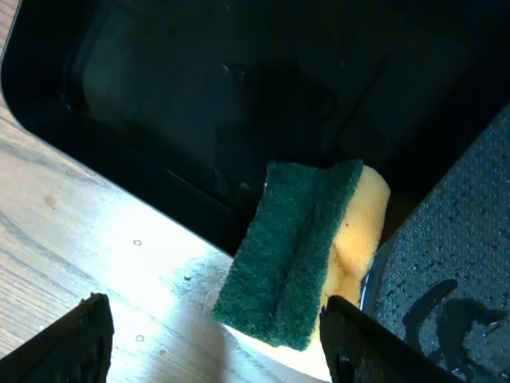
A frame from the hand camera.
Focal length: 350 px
Query: Tell me how wide the green-and-yellow sponge is. A rough figure will do.
Result: roughly 2 inches
Query: How long is the green-and-yellow sponge, as best you can tell? A rough figure will do.
Result: 3 inches.
